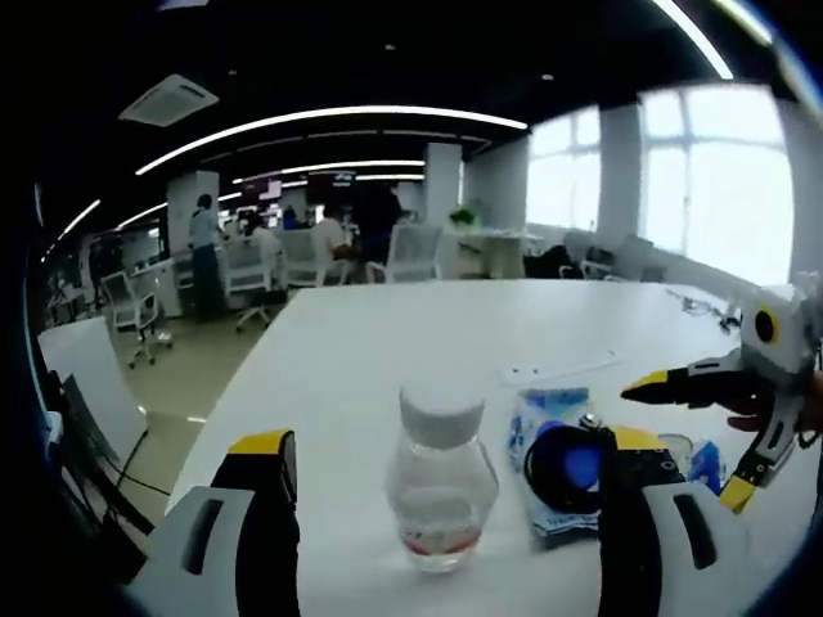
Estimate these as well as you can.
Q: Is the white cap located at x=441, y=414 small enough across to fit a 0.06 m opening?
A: Yes
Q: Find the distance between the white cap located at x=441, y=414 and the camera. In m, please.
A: 0.1 m
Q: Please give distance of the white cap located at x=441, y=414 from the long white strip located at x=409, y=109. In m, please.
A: 4.4 m
